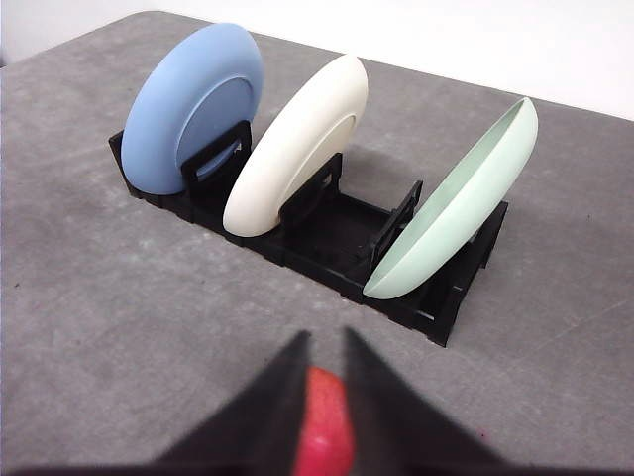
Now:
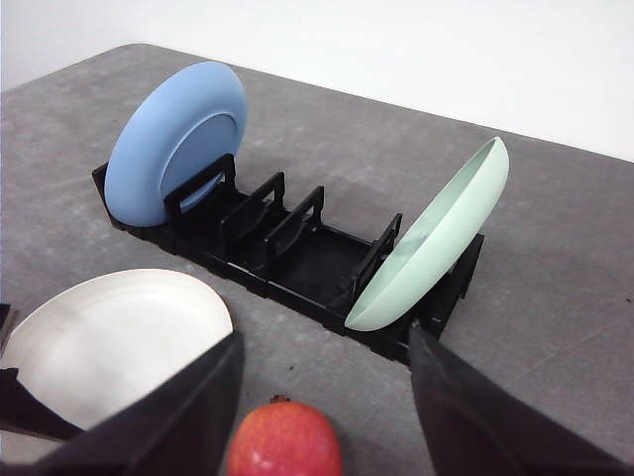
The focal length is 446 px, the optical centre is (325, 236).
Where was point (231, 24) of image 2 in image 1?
out of view
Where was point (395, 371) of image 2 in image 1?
[413, 339]
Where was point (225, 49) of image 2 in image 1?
[240, 14]
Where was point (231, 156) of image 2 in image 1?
[247, 123]
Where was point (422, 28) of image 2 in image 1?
out of view
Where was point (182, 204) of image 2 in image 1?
[199, 172]
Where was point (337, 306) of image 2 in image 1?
[355, 275]
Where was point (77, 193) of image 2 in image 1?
[94, 162]
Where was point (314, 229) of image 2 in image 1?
[332, 198]
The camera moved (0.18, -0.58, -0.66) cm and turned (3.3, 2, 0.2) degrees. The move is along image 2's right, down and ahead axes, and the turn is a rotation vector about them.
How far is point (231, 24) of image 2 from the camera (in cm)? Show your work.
Match in image 1: out of view, so can't triangulate
Estimated depth ~ 85.4 cm
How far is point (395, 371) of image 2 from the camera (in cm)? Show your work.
Match in image 1: (413, 339)
Lens distortion: small
Corrected for the turn = (413, 339) rotated by (-3.3, -2, -0.2) degrees = (399, 365)
Shift in y = 365 - 371 = -6 px, too small to triangulate
Estimated depth ~ 39.9 cm
